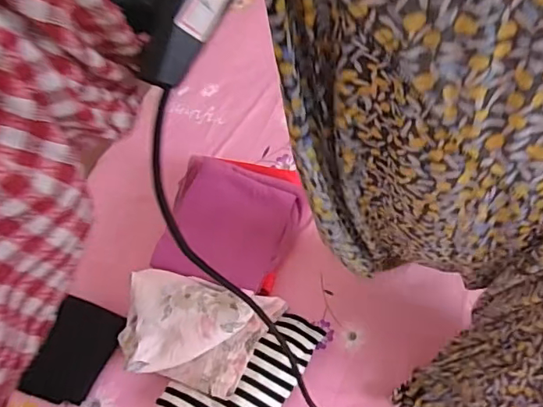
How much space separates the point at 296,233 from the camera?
92.0 centimetres

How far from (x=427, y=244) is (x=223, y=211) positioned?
416mm

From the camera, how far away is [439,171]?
45.2 centimetres

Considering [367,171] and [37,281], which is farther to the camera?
[367,171]

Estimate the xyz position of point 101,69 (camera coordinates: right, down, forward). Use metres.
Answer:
(-0.063, -0.052, 0.210)

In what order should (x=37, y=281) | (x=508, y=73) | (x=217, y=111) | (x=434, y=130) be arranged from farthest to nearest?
(x=217, y=111), (x=434, y=130), (x=508, y=73), (x=37, y=281)

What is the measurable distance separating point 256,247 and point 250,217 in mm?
51

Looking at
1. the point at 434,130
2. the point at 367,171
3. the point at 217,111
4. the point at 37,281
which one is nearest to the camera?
the point at 37,281

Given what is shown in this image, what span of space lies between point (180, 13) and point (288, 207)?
2.350 feet

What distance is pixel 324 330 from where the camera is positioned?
2.787ft

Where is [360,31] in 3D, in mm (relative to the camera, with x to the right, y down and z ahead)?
(64, -122, 362)

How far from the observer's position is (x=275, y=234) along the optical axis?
0.92 metres

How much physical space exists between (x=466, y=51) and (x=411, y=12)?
0.05 m

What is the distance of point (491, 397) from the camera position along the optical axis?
2.176ft

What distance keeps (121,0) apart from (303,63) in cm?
25.3

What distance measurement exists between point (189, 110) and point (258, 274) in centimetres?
40.3

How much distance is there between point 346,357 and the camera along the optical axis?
32.49 inches

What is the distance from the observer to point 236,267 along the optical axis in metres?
0.91

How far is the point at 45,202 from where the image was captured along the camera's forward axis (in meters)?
0.20

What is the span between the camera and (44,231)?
208mm

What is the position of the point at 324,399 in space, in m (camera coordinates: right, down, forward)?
(0.082, 0.280, 0.791)

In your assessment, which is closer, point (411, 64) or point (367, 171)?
point (411, 64)
